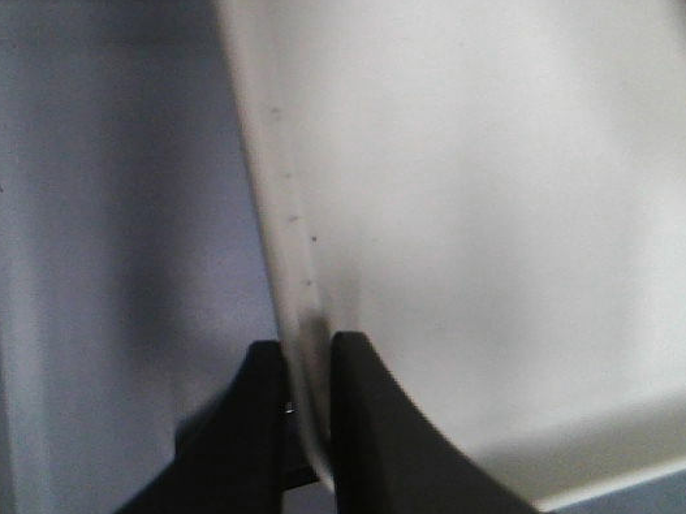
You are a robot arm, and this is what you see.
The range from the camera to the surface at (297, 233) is 14.6 cm.
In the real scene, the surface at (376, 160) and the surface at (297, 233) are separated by 2.6 cm, point to point.
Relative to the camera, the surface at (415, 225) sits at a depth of 15.5 cm.
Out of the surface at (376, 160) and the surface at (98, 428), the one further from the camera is the surface at (98, 428).
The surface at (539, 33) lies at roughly 16.3 cm from the camera.
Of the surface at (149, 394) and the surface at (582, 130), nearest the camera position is the surface at (582, 130).
